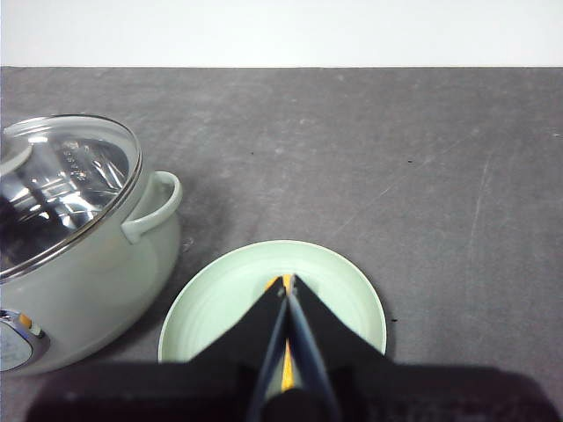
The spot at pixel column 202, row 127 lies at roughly 0.67 m from the camera.
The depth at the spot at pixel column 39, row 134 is 0.41 m.
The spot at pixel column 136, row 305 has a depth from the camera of 0.37 m.
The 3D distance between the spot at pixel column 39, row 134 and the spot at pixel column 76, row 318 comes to 0.21 m.
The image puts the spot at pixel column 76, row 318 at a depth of 0.32 m.
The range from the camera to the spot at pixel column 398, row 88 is 0.69 m.
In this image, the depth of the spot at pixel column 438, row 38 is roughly 0.70 m.
